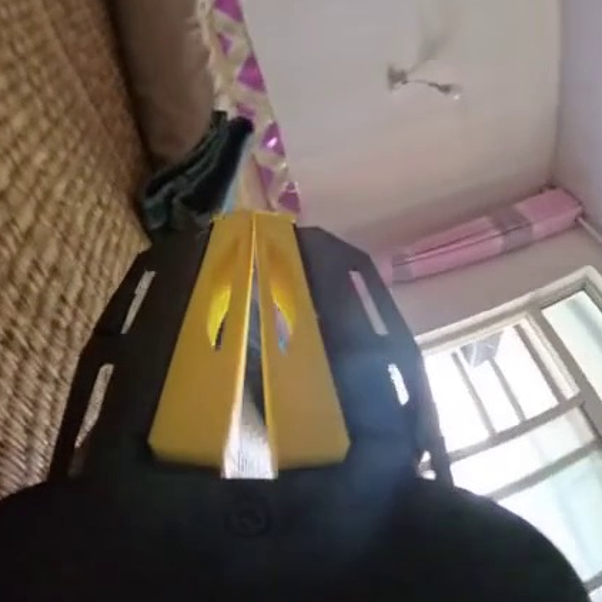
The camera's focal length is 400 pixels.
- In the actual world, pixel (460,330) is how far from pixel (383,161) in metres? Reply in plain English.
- Just about 1.42 m.
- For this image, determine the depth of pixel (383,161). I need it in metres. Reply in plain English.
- Roughly 2.82 m from the viewpoint.
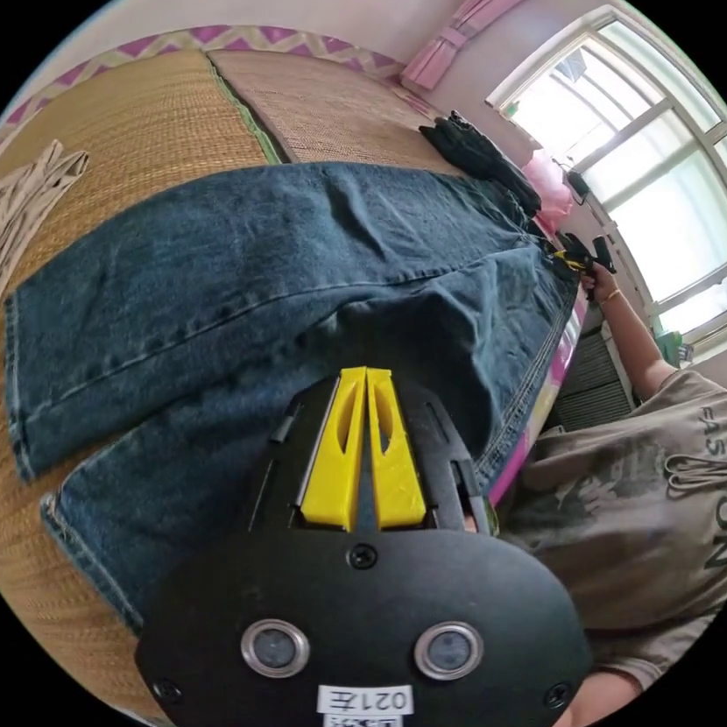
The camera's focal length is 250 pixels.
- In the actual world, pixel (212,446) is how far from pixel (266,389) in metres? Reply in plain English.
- Just about 0.07 m.
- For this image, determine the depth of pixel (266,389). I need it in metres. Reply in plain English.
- Roughly 0.20 m from the viewpoint.
